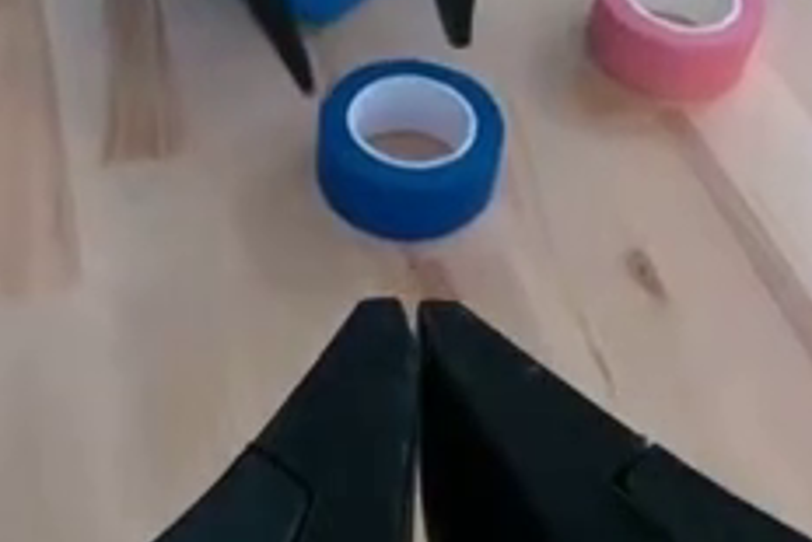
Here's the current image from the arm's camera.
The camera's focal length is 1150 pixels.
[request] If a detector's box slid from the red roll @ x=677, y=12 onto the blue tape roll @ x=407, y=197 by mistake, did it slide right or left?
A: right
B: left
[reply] B
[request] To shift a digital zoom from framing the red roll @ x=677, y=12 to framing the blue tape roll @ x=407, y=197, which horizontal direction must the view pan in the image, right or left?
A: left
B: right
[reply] A
